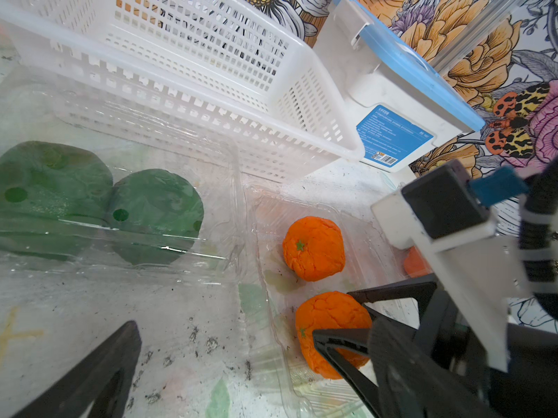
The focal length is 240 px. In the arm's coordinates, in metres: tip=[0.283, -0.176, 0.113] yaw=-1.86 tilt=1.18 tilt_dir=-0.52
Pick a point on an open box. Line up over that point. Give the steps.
Open box: pixel (258, 232)
Going straight down, the gripper lands at: (187, 361)
Error right in the image: about 0.059 m
Error up in the image: about 0.118 m
Image right, in the arm's axes = (cos(yaw), sin(yaw)) = (cos(-1.86), sin(-1.86)) = (-0.285, -0.958)
Image up, in the arm's axes = (-sin(yaw), cos(yaw)) = (0.958, -0.285)
Move = error right * image right + error up * image up = 0.059 * (-0.285, -0.958) + 0.118 * (0.958, -0.285) = (0.096, -0.090) m
New position = tip + move = (0.283, -0.176) + (0.096, -0.090) = (0.379, -0.266) m
Distance to move = sqrt(0.096^2 + (-0.090)^2) = 0.132 m
Lined up before the move (within 0.02 m)? 0.132 >= 0.02, so no
